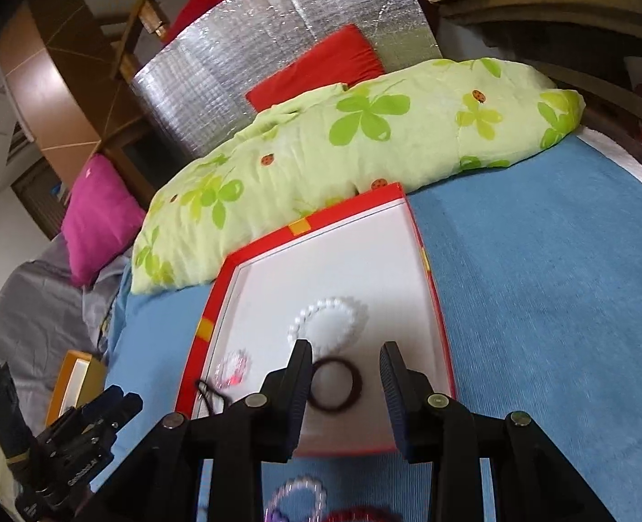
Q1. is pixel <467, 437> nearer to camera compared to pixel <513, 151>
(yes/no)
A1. Yes.

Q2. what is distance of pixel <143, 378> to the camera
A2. Around 37.0 cm.

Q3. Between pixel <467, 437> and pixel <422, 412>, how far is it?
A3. Around 1.7 cm.

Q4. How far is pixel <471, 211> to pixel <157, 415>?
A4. Around 46.5 cm.

